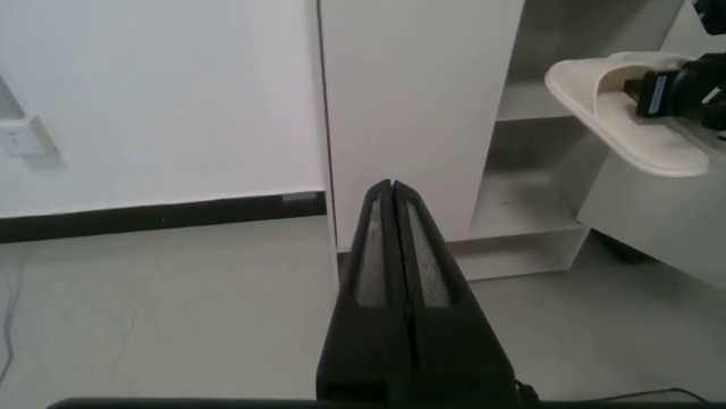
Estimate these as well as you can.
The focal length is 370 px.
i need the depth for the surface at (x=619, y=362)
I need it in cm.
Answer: The surface at (x=619, y=362) sits about 53.8 centimeters away.
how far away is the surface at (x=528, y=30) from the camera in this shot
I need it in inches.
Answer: Maybe 23.3 inches.
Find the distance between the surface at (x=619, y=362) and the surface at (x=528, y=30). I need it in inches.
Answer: They're about 20.8 inches apart.
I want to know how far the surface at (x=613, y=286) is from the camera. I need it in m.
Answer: 0.637 meters or so.
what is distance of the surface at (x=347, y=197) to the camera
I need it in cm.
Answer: 47.4 centimeters.
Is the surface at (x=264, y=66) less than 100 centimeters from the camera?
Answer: yes
